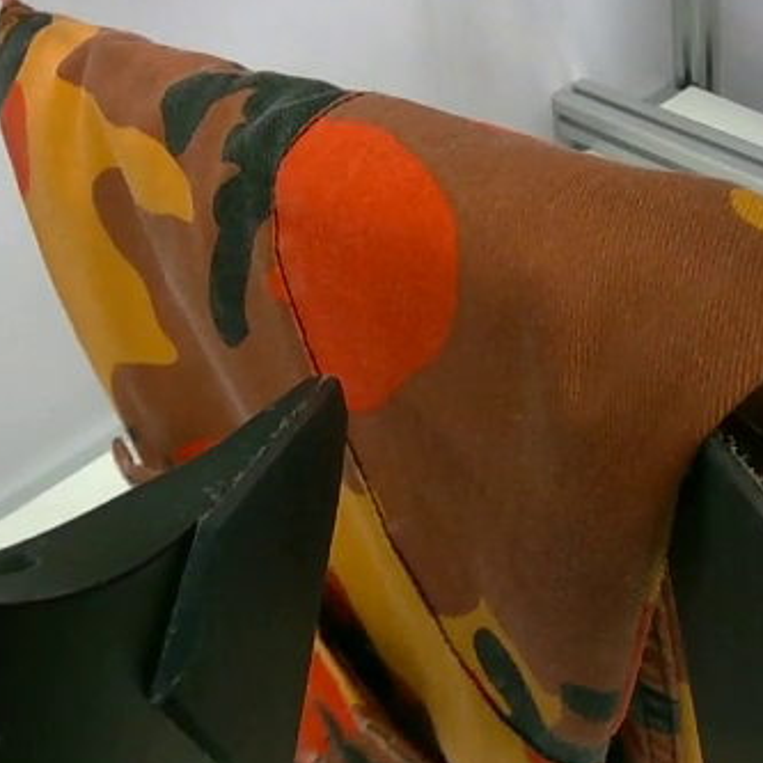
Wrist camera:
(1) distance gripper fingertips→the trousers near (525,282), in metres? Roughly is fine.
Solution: That's about 0.02 m.
